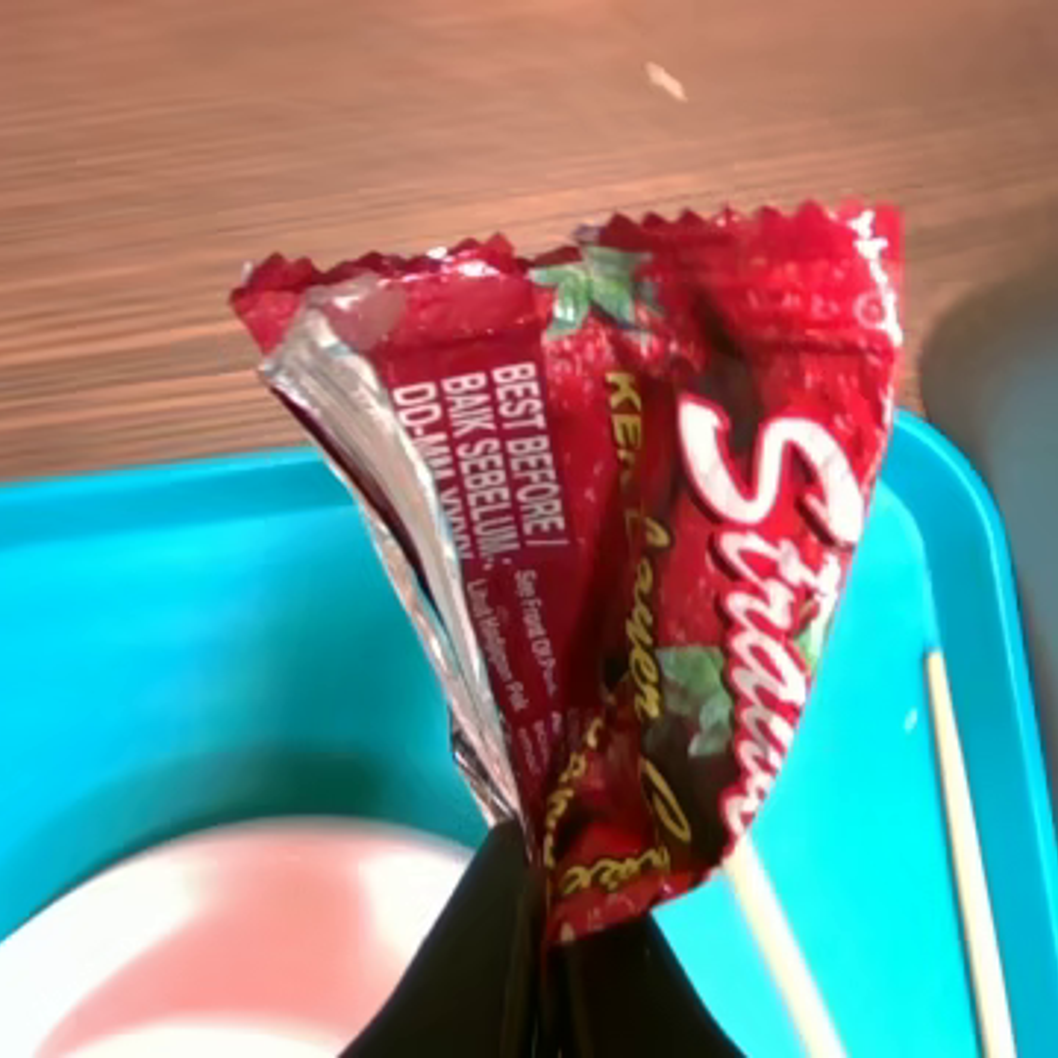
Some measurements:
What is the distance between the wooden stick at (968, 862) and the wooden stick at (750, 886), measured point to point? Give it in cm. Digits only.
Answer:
6.0
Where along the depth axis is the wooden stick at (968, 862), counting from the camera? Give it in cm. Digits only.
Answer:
25.4
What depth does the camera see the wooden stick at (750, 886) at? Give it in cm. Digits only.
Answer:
24.8
